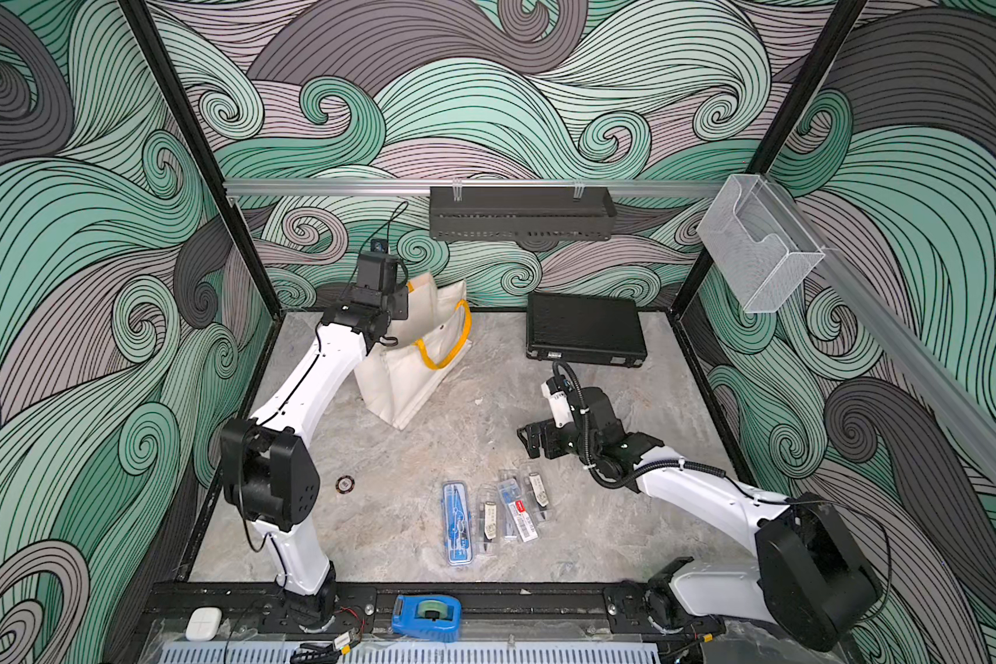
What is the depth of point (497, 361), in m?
1.12
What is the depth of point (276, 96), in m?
0.84
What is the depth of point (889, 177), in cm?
66.4
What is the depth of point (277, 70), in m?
0.81
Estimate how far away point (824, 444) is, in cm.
79.1
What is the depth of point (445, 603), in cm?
71.1
